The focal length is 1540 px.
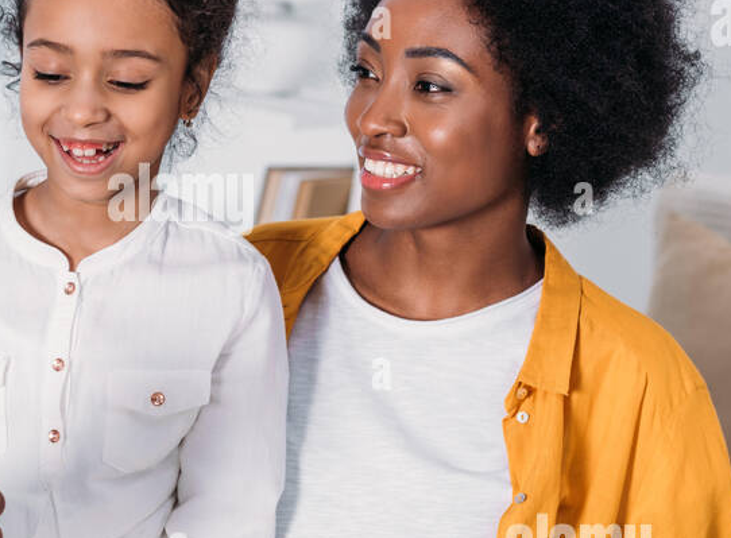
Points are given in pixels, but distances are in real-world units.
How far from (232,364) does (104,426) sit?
0.46 ft

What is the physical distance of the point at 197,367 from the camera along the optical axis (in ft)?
4.90

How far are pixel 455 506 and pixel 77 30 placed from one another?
1.99 feet

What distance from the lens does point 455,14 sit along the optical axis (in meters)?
1.64

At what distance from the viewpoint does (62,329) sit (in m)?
1.46

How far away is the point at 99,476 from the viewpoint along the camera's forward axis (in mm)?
1467

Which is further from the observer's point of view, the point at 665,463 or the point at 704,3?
the point at 704,3

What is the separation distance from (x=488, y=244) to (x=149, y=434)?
0.43m

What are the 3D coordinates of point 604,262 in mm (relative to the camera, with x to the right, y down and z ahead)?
(513, -15, 3416)

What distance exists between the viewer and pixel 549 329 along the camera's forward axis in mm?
1616

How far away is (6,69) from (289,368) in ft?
1.54

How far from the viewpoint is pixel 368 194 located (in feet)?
5.26

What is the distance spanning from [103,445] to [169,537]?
12cm

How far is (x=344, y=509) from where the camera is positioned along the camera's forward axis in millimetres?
1575

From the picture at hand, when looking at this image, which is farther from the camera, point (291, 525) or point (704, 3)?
point (704, 3)

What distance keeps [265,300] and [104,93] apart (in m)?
0.26

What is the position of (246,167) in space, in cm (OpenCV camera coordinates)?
(-27, -22, 341)

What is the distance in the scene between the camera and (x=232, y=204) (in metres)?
3.20

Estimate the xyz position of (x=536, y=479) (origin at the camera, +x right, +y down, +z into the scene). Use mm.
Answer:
(167, 208, 1553)

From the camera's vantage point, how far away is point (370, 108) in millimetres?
1597
